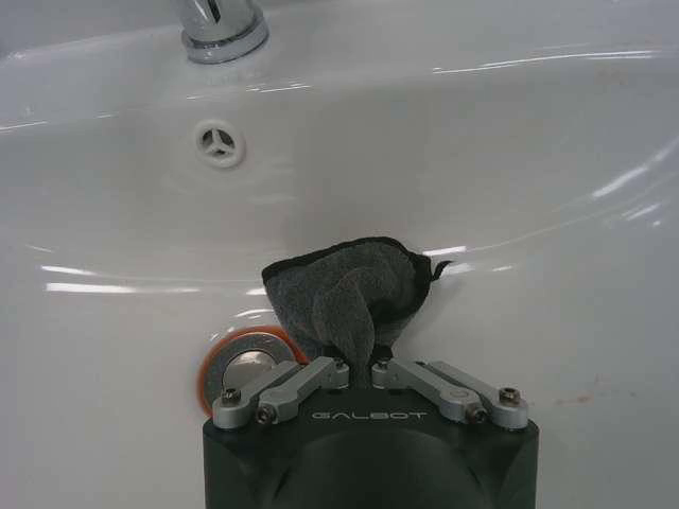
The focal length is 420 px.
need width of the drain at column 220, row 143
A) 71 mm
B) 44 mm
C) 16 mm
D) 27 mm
D)

